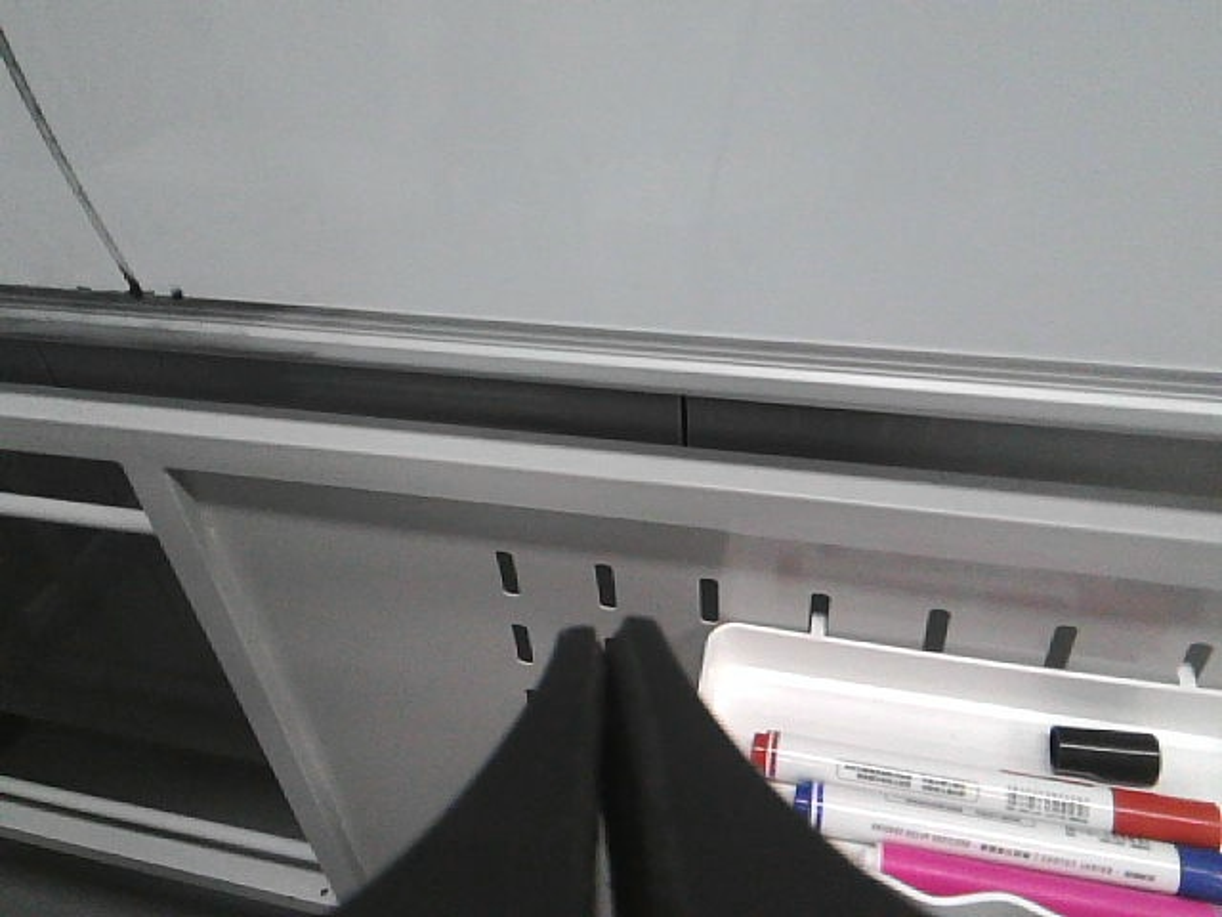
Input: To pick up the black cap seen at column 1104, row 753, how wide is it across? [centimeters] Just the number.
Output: 1.7
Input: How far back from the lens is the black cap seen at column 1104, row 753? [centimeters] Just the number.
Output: 31.7
